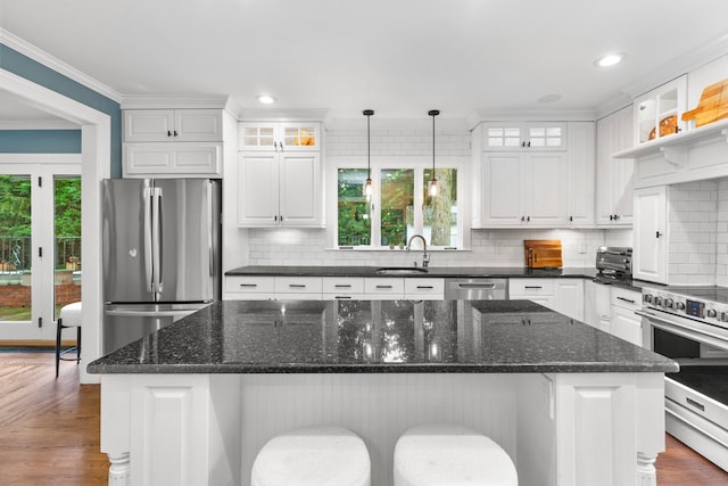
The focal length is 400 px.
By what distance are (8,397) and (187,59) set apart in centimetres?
310

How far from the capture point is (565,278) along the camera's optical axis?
377cm

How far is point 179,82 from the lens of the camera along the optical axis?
337cm

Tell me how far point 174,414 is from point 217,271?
8.58 feet

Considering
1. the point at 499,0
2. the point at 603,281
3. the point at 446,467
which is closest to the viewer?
the point at 446,467

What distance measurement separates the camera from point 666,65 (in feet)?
9.82

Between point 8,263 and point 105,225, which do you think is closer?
point 105,225

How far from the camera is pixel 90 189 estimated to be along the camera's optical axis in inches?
137

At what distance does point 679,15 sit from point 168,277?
13.5ft

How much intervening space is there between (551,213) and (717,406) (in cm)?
226

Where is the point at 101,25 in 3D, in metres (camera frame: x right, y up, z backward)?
(-1.64, 1.36, -2.50)

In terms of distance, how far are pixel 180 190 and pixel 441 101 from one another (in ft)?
8.40

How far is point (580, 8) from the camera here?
228cm

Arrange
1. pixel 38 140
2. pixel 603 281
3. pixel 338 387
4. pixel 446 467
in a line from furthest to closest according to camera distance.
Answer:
pixel 38 140
pixel 603 281
pixel 338 387
pixel 446 467

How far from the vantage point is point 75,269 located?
4.89m

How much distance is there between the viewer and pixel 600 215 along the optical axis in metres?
4.04

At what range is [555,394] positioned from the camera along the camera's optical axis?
1.24 meters

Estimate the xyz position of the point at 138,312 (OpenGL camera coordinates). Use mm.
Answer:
(-1980, -608, -3502)

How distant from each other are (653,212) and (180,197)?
3.93 metres

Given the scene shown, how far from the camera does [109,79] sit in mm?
3320

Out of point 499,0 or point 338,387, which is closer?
point 338,387

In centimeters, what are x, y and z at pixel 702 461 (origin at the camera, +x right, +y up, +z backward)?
(197, -127, -233)

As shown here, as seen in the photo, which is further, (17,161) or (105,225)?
(17,161)
